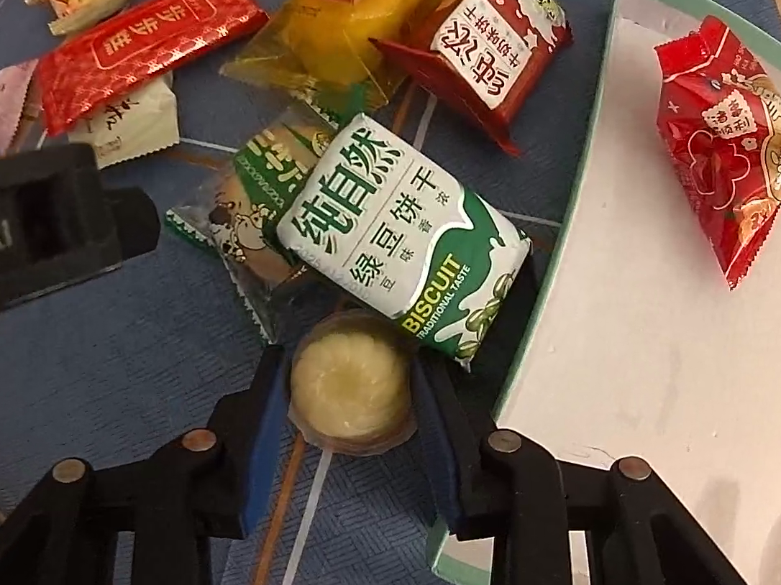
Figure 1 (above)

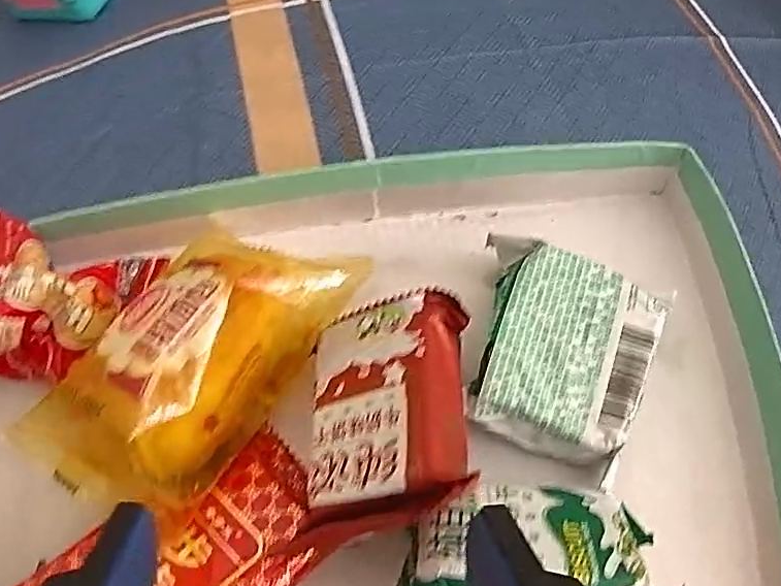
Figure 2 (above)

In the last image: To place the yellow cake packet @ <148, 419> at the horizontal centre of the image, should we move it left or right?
right
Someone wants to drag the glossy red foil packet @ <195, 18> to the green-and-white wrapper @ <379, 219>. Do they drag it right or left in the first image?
right
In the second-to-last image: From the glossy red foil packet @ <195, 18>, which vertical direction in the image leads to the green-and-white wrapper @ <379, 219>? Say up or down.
down
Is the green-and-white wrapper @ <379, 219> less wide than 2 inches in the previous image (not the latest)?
yes
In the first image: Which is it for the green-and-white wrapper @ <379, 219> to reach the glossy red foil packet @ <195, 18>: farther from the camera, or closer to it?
farther
